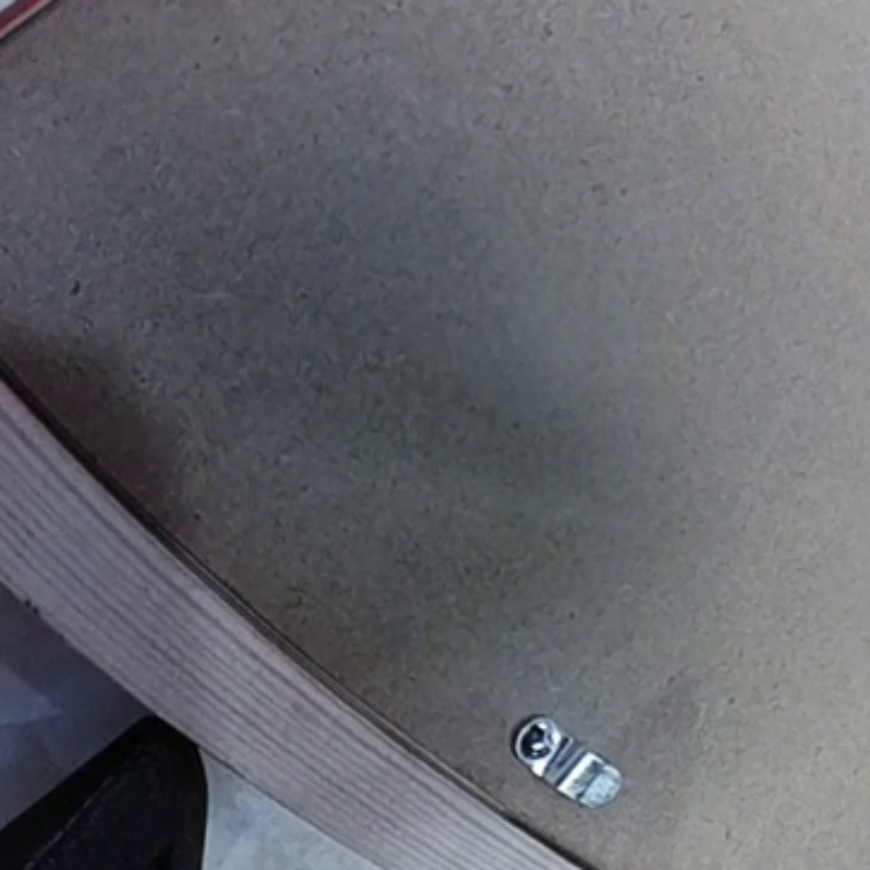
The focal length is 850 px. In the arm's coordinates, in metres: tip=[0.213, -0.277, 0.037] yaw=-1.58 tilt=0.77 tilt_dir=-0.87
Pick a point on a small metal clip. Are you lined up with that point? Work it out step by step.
Small metal clip: pixel (578, 772)
Going straight down, the gripper lands at: (453, 712)
Offset right in the picture ≈ 0.021 m
Offset up in the picture ≈ -0.016 m
Picture right, in the arm's axes = (cos(yaw), sin(yaw)) = (cos(-1.58), sin(-1.58)) = (-0.009, -1.000)
Picture up, in the arm's axes = (-sin(yaw), cos(yaw)) = (1.000, -0.009)
Move = offset right * picture right + offset up * picture up = 0.021 * (-0.009, -1.000) + (-0.016) * (1.000, -0.009) = (-0.016, -0.021) m
New position = tip + move = (0.213, -0.277) + (-0.016, -0.021) = (0.197, -0.298) m
Distance to move = sqrt((-0.016)^2 + (-0.021)^2) = 0.026 m
Lined up (within 0.02 m)? 0.026 >= 0.02, so no
